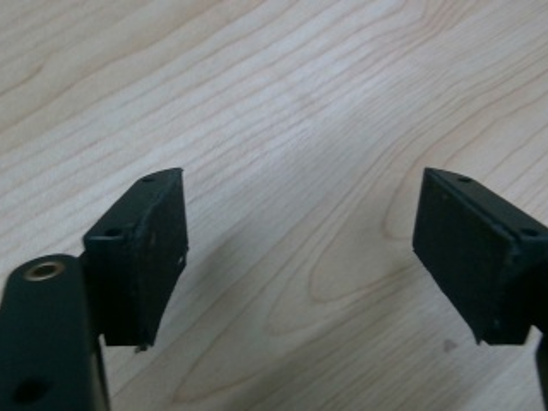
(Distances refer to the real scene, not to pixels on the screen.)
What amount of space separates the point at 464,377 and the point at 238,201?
3.32 inches

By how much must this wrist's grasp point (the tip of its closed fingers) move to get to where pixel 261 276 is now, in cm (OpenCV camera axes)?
(-0.9, 2.6, 0.7)

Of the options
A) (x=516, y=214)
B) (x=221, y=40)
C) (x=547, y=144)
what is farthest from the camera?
(x=221, y=40)

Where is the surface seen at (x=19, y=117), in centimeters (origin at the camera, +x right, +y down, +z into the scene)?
(-9.6, -3.3, 13.9)

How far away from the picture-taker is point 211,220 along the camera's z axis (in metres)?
0.122

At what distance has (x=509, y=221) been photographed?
70 mm

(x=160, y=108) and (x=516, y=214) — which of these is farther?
(x=160, y=108)

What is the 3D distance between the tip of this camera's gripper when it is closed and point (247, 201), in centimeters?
2.1

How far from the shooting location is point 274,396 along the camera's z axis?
0.104 m

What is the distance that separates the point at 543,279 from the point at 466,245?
1.5 cm

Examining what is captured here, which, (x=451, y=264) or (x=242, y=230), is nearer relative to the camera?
(x=451, y=264)

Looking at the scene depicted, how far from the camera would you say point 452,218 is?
3.30 inches

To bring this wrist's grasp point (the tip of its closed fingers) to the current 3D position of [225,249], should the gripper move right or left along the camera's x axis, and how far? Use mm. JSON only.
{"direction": "left", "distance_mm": 21}

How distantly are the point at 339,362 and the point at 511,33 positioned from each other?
13.3 cm

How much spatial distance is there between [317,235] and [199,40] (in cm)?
9.1

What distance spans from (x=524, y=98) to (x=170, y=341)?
0.472 feet

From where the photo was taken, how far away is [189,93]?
5.45 inches

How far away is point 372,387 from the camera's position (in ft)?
0.338

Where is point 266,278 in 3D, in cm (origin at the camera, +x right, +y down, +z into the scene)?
(-0.2, 2.2, 11.5)

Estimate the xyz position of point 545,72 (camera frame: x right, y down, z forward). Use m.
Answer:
(0.098, -0.048, 0.133)

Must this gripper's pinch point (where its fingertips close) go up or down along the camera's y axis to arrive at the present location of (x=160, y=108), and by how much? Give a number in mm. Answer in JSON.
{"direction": "up", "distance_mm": 31}

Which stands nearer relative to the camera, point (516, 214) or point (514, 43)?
point (516, 214)

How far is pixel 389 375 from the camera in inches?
4.09

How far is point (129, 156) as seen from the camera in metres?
0.131

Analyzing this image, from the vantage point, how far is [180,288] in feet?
0.377

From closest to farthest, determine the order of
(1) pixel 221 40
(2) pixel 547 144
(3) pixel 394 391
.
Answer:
1. (3) pixel 394 391
2. (2) pixel 547 144
3. (1) pixel 221 40

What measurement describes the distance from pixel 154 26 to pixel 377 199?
0.367 ft
